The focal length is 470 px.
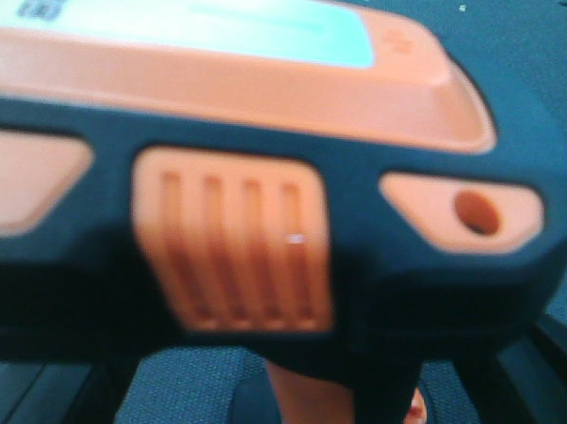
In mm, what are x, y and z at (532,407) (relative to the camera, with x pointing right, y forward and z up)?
(37, 70, -29)

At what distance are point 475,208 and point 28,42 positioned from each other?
0.051 metres

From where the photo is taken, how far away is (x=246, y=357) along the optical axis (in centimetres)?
21.2

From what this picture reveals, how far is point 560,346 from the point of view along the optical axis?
0.071 m

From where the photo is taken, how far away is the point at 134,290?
0.160ft

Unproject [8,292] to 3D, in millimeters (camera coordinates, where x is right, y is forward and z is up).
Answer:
(-26, 46, -8)

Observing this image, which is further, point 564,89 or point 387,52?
point 564,89

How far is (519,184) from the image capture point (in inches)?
2.03

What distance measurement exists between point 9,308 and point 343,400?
0.181 feet

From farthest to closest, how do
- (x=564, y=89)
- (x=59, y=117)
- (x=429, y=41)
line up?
(x=564, y=89), (x=429, y=41), (x=59, y=117)

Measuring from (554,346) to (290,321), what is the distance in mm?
45

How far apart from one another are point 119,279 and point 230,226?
0.012 metres

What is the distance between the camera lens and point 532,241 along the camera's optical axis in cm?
4.9

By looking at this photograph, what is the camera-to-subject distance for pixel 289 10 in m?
0.064

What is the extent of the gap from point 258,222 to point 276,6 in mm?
34

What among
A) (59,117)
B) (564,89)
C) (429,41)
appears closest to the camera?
(59,117)

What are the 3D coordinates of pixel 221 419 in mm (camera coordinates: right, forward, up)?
(-25, 198, -86)

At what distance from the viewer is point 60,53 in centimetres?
4.9

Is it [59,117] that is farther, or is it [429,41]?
[429,41]

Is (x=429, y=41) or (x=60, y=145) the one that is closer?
(x=60, y=145)

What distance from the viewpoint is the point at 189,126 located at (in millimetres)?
47

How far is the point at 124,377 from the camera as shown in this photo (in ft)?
0.298

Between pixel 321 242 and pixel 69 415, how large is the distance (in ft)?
0.165
